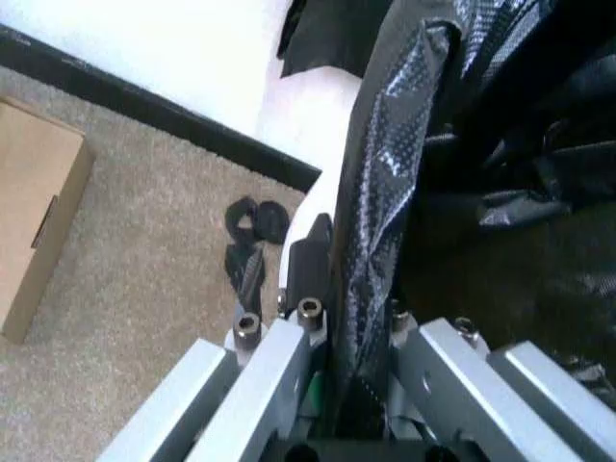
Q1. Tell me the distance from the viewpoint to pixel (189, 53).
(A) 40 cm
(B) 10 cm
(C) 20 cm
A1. A

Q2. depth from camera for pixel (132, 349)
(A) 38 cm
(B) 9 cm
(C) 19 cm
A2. A

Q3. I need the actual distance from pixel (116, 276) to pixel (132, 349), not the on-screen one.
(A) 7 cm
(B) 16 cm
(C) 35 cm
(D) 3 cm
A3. A

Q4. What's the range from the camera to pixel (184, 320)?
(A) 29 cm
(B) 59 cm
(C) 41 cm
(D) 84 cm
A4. C

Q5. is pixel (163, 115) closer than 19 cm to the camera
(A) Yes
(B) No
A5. B

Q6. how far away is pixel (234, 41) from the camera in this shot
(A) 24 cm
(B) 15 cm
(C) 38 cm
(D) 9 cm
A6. C

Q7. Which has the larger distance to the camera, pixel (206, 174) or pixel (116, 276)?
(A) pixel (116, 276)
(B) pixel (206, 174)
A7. B

